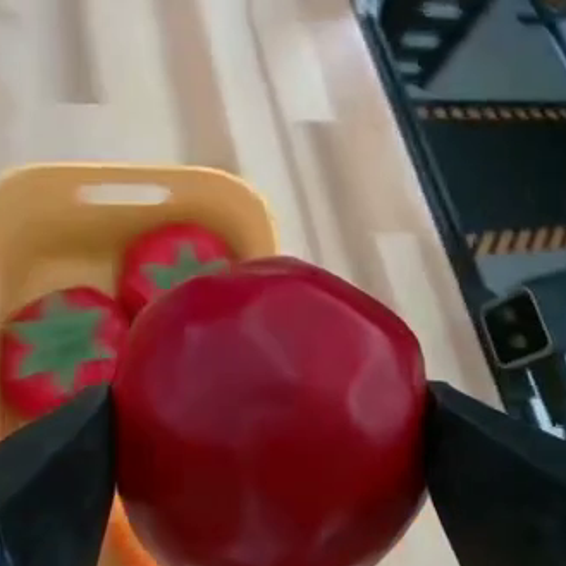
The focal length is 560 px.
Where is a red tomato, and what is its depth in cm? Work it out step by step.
Location: (270, 381)
Edges: (117, 433), (420, 433)
Size in pixels = 420 - 117 = 303 px
Physical size ~ 5.0 cm
Distance = focal length * physical size / size in pixels = 560 * 5.0 / 303 = 9.2 cm
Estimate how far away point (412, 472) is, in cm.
9.1
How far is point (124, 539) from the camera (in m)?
0.23
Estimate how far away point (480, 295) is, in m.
0.38
